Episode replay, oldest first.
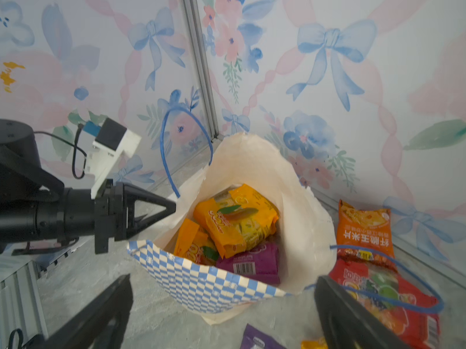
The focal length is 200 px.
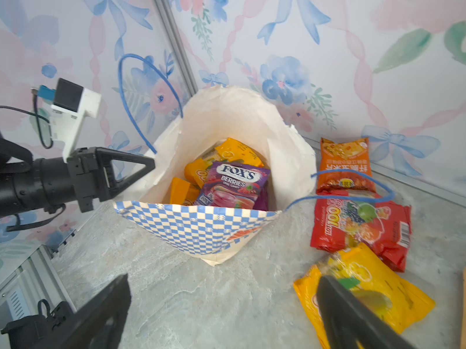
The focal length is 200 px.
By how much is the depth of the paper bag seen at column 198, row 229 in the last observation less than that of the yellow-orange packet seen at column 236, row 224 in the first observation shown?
12.1 cm.
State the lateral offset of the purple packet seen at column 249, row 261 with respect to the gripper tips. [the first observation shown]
4.7 cm right.
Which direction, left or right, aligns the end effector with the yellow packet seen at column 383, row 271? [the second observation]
Right.
